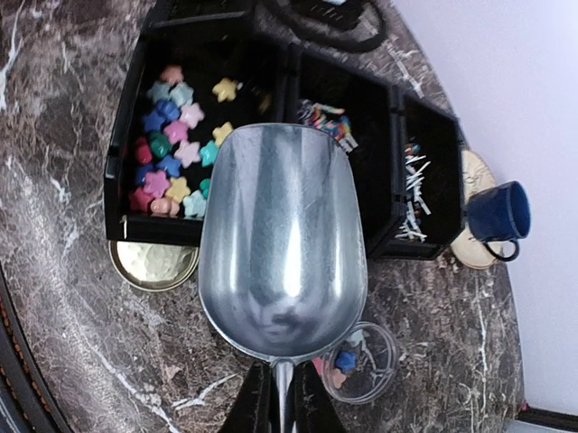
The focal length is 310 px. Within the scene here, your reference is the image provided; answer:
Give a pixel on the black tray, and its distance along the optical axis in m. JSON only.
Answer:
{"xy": [158, 230], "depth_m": 0.220}

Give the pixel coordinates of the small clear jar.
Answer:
[366, 361]

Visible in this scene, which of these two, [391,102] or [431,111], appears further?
[431,111]

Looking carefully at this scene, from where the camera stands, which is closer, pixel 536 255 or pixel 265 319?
pixel 265 319

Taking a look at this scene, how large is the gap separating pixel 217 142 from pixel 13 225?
216 millimetres

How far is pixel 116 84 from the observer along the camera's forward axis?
0.279m

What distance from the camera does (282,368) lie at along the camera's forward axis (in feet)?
0.273

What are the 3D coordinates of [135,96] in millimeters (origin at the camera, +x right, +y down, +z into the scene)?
(-99, -82, 185)

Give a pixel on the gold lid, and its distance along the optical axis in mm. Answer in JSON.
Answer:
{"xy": [153, 263], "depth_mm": 267}

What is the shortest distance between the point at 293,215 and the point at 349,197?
0.026 metres

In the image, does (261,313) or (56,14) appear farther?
(56,14)

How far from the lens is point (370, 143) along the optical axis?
305 mm

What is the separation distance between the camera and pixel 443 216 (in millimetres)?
347

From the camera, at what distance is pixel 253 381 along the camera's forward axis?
7.8 cm

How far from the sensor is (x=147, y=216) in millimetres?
214

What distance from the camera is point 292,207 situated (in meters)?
0.110

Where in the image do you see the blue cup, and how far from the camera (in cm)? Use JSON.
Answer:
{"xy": [497, 212], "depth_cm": 37.0}

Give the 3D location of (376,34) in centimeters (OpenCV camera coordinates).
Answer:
(16.5, -31.5, 45.3)

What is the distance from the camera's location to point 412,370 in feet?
1.178

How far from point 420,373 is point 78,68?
576 millimetres

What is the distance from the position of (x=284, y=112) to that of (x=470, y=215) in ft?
1.184

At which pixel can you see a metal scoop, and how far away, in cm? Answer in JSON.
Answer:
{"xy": [282, 244], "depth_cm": 10.4}

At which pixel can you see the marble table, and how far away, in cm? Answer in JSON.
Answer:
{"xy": [54, 298], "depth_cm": 22.4}
